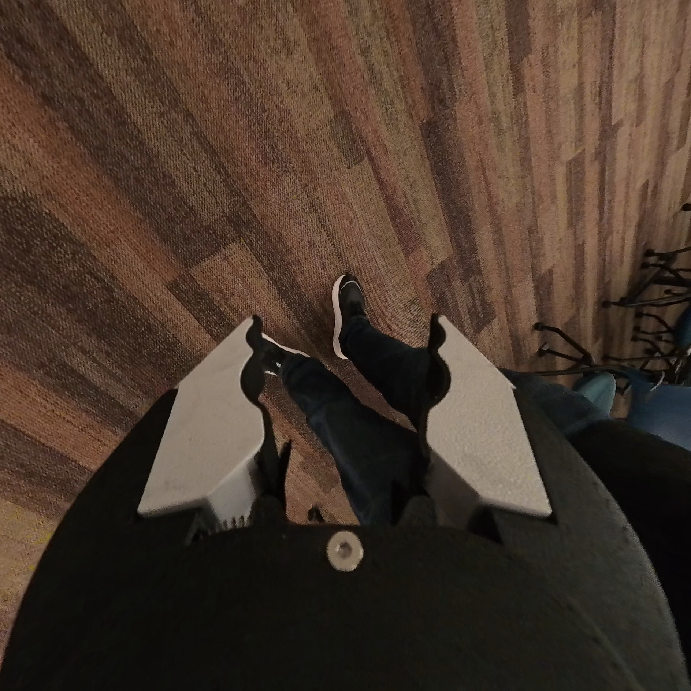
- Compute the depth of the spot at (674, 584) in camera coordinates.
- Approximately 9.1 in.
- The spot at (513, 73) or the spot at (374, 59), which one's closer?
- The spot at (374, 59), it seems.
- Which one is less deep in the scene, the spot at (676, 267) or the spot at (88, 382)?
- The spot at (88, 382) sits closer.
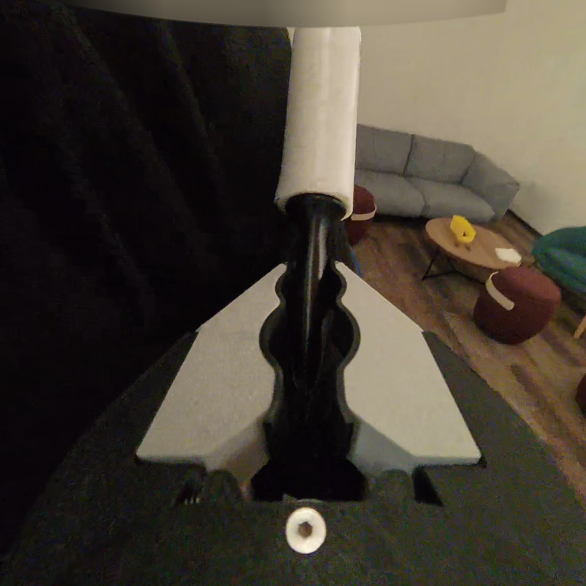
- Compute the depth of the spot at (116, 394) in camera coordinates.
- Approximately 6.0 in.
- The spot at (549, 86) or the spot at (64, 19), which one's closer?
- The spot at (64, 19), it seems.
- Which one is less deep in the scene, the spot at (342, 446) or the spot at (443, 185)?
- The spot at (342, 446) sits closer.
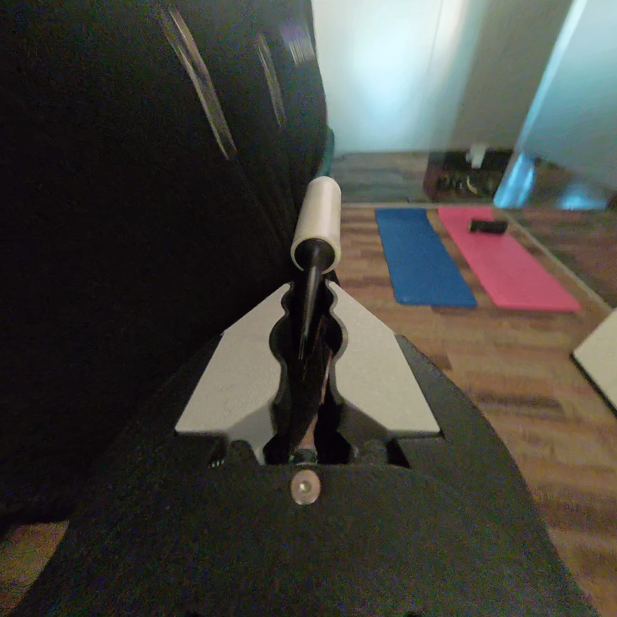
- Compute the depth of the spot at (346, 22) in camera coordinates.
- Approximately 94.7 in.
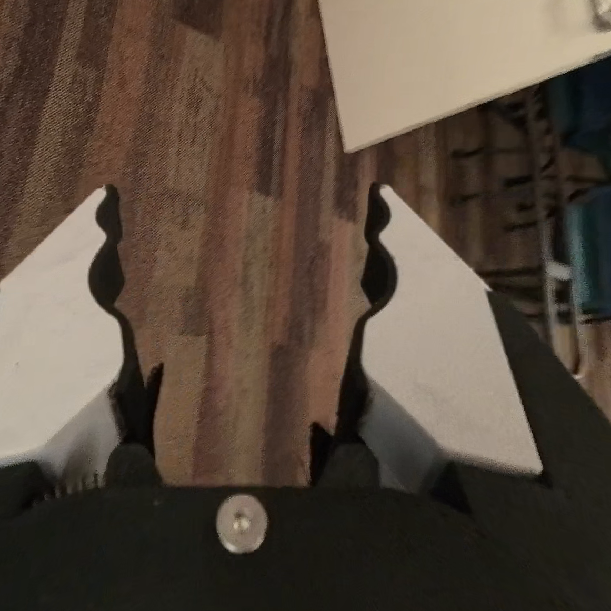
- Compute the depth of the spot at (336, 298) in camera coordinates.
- Approximately 65.6 in.
